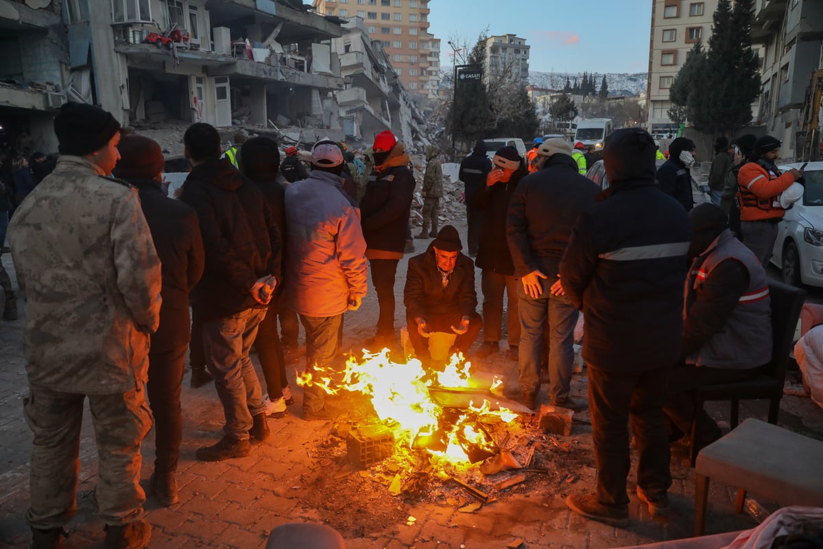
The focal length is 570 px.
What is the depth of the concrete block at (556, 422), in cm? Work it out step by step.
Edge pixels: (538, 417), (572, 423)
Physical size ≈ 26.0 cm
Apparent size = sqrt((572 - 538)^2 + (423 - 417)^2) = 35 px
Depth = focal length * physical size / apparent size = 570 * 26.0 / 35 = 423.4 cm
